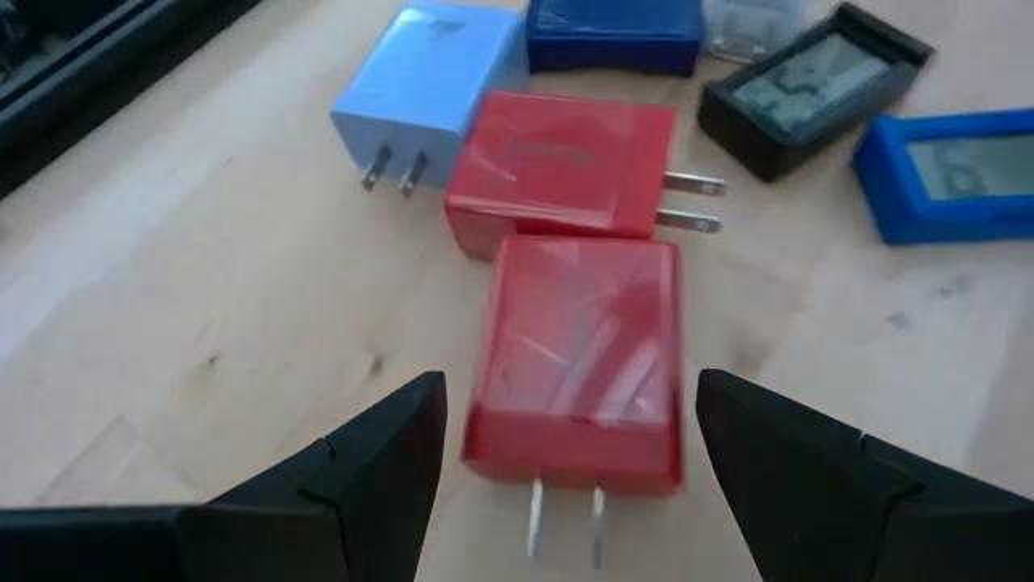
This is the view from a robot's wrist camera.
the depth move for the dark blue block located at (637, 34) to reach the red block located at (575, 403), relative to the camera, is closer
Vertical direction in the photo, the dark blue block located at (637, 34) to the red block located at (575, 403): down.
